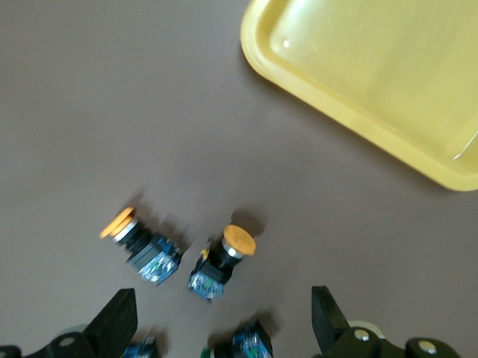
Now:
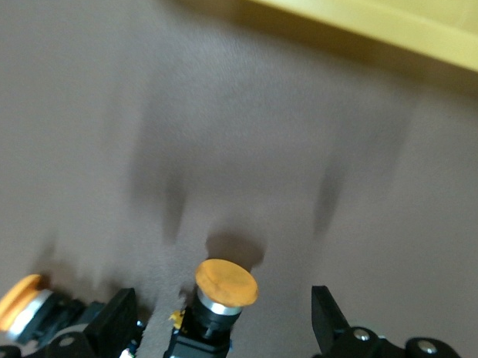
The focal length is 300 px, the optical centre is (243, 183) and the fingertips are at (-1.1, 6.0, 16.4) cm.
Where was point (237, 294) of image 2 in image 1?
[245, 247]
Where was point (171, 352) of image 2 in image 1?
[199, 269]
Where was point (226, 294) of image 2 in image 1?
[239, 245]
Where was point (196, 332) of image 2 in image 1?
[215, 263]
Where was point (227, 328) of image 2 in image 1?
[232, 265]
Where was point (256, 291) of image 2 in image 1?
[254, 249]
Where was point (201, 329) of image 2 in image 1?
[219, 261]
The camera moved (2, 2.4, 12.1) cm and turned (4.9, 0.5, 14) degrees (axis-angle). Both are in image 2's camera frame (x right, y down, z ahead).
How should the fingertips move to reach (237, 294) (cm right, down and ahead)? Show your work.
Match in image 1: (245, 247)
Lens distortion: small
With the camera's turn undone = (245, 247) rotated by (-4.9, -0.5, -14) degrees = (261, 272)
Parallax in x = 261 - 237 = 24 px
Pixels from centre = 261 - 243 = 18 px
Depth = (focal length * move right - pixels from centre * move ahead) / parallax = (300 * 2 - 18 * 12.1) / 24 = (600 - 217.8) / 24 = 382.2 / 24 = 15.9 cm
Right of the camera = (x - centre x) * depth / focal length = (237 - 243) * 15.9 / 300 = -0.3 cm
Down from the camera = (y - centre y) * depth / focal length = (294 - 183) * 15.9 / 300 = 5.9 cm
Offset = (right, down, depth) - fingertips = (-0.3, 5.9, 15.9) - (-1.1, 6.0, 16.4) = (0.8, -0.1, -0.5) cm
Is that point where the fingertips would close? yes
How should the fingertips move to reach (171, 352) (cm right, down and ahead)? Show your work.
Match in image 1: (199, 269)
Lens distortion: small
With the camera's turn undone = (199, 269) rotated by (-4.9, -0.5, -14) degrees = (221, 306)
Parallax in x = 221 - 171 = 50 px
Pixels from centre = 221 - 243 = -22 px
Depth = (focal length * move right - pixels from centre * move ahead) / parallax = (300 * 2 - (-22) * 12.1) / 50 = (600 - (-266.2)) / 50 = 866.2 / 50 = 17.3 cm
Right of the camera ≈ -4.2 cm
Down from the camera ≈ 9.9 cm
Offset = (right, down, depth) - fingertips = (-4.2, 9.9, 17.3) - (-1.1, 6.0, 16.4) = (-3.1, 3.9, 0.9) cm
Is that point where the fingertips would close? no
